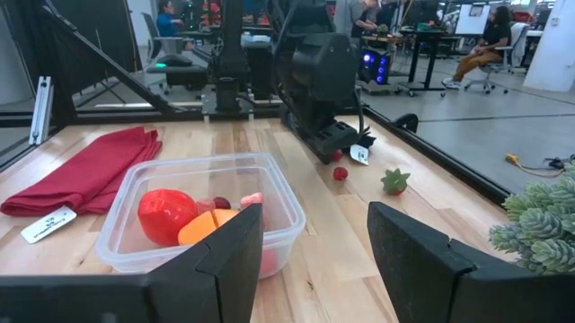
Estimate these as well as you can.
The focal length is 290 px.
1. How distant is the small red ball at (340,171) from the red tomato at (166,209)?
26.7 centimetres
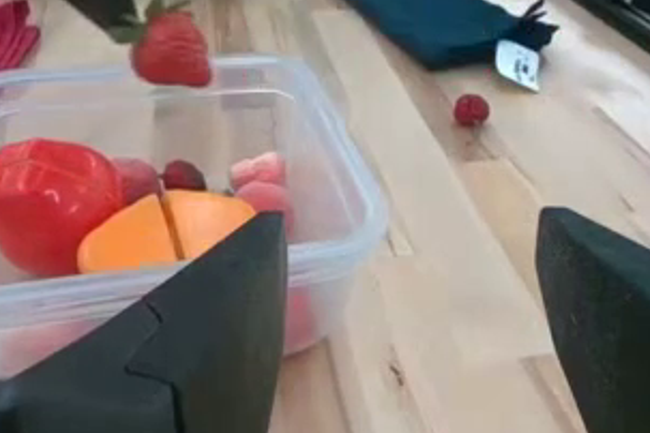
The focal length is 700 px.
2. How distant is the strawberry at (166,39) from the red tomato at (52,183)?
7.7 centimetres
